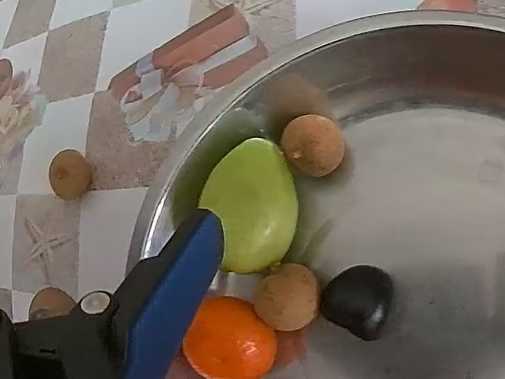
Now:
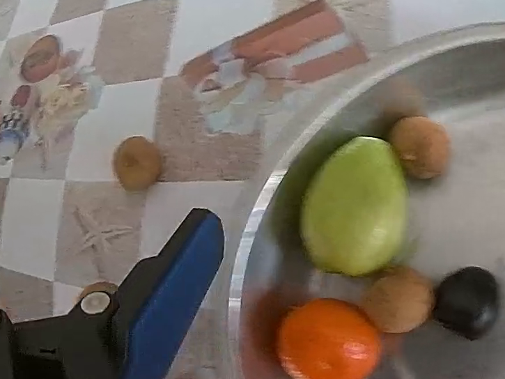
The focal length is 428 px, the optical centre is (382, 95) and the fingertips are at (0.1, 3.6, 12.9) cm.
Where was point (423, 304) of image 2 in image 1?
[310, 302]
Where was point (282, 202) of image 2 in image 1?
[180, 205]
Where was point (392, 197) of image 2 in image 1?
[278, 196]
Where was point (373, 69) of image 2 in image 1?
[263, 70]
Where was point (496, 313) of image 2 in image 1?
[388, 312]
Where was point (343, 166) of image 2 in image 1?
[228, 168]
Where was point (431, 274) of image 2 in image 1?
[323, 272]
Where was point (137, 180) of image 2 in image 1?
[69, 191]
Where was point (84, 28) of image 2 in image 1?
[31, 50]
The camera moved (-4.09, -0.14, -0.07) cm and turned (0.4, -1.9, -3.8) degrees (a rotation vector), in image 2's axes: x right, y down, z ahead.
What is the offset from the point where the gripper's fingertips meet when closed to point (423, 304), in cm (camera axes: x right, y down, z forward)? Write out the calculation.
Same point in image 1: (310, 302)
Lens distortion: too large to triangulate
Depth ≈ 14.1 cm
Right of the camera ≈ 1.5 cm
Down from the camera ≈ 7.5 cm
From the fingertips = (right, down, depth) − fingertips = (1.5, 7.5, 14.1) − (0.1, 3.6, 12.9) = (1.4, 3.9, 1.2) cm
If I closed now, would that point be between the fingertips? no
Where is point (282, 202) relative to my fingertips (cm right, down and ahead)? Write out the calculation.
Same point in image 1: (180, 205)
Lens distortion: too large to triangulate
Depth ≈ 16.0 cm
Right of the camera ≈ -3.9 cm
Down from the camera ≈ 4.2 cm
From the fingertips = (right, down, depth) − fingertips = (-3.9, 4.2, 16.0) − (0.1, 3.6, 12.9) = (-4.0, 0.6, 3.1) cm
If I closed now, would that point be between the fingertips? no
